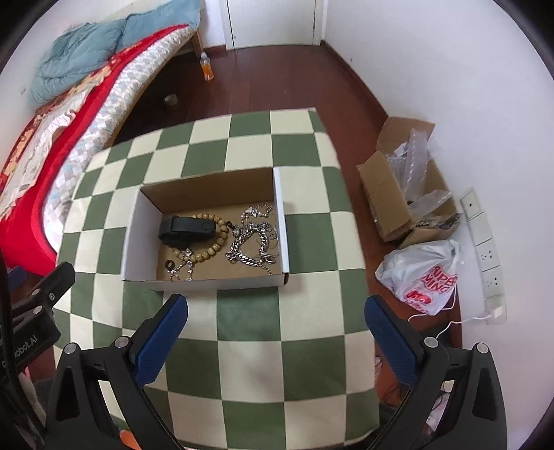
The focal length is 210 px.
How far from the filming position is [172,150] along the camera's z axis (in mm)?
346

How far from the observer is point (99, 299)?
0.804ft

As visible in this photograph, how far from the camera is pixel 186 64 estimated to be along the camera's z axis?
141.0cm

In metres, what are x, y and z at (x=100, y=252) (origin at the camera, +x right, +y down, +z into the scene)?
(-0.301, 0.030, 0.275)

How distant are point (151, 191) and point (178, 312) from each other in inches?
8.03

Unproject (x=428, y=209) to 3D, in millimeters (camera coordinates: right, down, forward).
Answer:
(540, -92, 607)

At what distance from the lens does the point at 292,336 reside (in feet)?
0.758

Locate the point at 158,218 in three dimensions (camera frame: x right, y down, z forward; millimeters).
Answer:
(-171, -25, 280)

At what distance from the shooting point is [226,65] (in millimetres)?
1326

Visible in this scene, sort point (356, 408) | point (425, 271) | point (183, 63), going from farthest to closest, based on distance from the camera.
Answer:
1. point (183, 63)
2. point (425, 271)
3. point (356, 408)

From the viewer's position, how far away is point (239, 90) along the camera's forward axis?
1.133 metres

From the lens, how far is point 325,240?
0.900 ft

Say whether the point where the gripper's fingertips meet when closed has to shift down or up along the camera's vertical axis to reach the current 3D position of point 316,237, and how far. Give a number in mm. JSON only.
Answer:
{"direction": "up", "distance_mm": 34}

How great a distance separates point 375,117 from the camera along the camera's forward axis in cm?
102.8

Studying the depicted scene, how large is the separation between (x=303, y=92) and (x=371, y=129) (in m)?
0.481

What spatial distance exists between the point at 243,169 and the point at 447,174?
78.8 cm

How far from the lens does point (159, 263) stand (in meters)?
0.265

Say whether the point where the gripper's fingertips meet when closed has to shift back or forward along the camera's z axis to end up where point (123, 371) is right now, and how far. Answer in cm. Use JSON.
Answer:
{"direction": "back", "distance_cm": 8.2}

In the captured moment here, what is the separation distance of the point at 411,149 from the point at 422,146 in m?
0.057

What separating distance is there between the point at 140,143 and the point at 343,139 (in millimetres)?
900

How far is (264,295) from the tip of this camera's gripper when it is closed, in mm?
127

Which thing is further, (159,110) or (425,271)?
(159,110)

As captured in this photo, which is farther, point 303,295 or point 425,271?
point 425,271

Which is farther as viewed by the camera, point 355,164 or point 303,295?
point 355,164

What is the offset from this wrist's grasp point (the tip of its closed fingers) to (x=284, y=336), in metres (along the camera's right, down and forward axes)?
(0.010, 0.083, 0.102)

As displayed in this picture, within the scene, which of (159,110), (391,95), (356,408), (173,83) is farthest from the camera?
(173,83)

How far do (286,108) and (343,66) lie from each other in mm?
838
